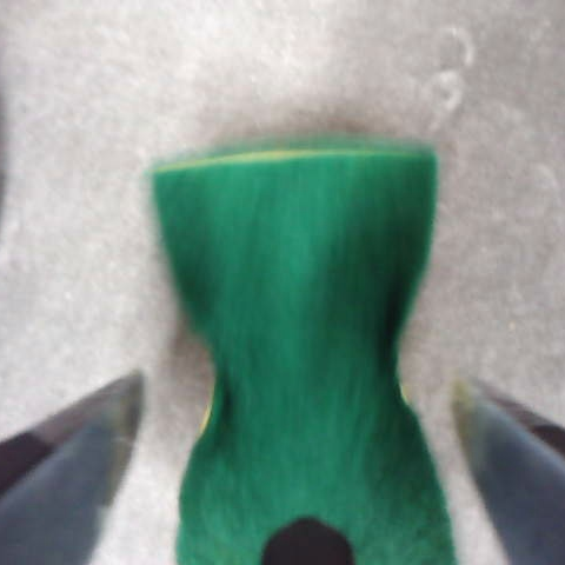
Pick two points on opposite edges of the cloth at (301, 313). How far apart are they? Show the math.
Actual size: about 8.2 cm
Endpoints: (292, 148), (312, 516)
Apparent size = sqrt((312 - 292)^2 + (516 - 148)^2) = 369 px
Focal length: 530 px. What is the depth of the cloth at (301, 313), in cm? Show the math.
Distance = focal length * actual size / apparent size = 530 * 8.2 / 369 = 11.8 cm
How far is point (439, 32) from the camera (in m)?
0.150
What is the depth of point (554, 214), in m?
0.151
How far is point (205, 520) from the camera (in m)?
0.122
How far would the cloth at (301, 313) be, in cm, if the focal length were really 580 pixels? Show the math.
Distance = focal length * actual size / apparent size = 580 * 8.2 / 369 = 12.9 cm
